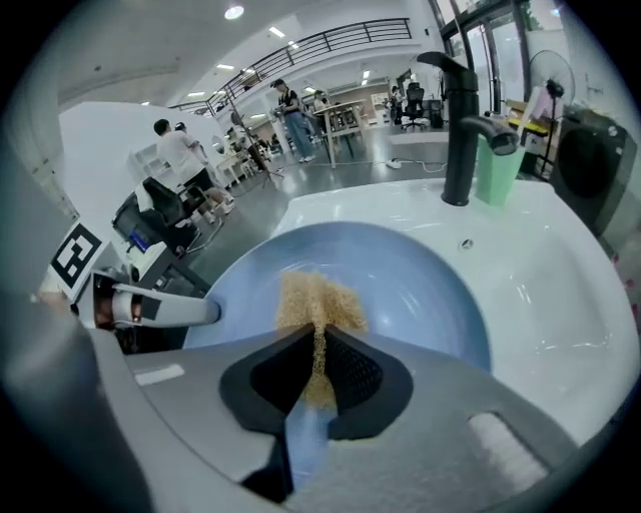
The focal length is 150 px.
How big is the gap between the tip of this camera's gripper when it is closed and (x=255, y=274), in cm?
8.9

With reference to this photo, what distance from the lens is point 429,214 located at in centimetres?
18.4

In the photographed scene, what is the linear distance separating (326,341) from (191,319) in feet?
0.395

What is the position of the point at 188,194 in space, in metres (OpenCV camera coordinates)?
(-1.433, -0.612, 1.278)

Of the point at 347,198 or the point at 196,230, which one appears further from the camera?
the point at 196,230

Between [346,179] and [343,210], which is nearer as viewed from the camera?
[343,210]

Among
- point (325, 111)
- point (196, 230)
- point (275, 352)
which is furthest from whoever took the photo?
point (196, 230)

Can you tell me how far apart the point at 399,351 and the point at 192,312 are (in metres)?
0.163

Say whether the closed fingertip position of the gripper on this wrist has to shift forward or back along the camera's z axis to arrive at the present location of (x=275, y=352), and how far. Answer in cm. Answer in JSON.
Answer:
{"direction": "back", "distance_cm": 4.2}

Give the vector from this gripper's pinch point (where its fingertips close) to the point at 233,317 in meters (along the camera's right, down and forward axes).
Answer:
(-0.084, 0.016, 0.032)

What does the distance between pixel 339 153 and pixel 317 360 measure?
265.4 centimetres

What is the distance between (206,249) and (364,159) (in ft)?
7.182

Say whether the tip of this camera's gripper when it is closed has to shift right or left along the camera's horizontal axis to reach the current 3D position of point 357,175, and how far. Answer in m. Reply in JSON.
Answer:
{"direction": "right", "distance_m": 0.388}

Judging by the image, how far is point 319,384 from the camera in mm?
94

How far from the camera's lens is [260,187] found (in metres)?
2.302

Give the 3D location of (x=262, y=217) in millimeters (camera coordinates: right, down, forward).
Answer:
(-612, -352, 1517)

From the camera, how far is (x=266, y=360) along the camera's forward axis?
5.8 centimetres

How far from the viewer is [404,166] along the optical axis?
52.43 inches

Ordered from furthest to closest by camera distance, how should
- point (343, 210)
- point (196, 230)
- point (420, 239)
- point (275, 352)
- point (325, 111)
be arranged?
point (196, 230) → point (325, 111) → point (343, 210) → point (420, 239) → point (275, 352)

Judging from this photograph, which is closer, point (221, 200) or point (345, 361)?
point (345, 361)

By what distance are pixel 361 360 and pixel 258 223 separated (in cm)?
157.1

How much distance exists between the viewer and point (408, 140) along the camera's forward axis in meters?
1.875

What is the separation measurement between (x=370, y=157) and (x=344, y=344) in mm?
2163

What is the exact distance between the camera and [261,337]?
7.9 centimetres

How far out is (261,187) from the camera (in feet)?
7.421

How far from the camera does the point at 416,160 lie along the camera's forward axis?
1362mm

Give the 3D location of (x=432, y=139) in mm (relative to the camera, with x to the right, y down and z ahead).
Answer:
(1718, -1729, 1715)
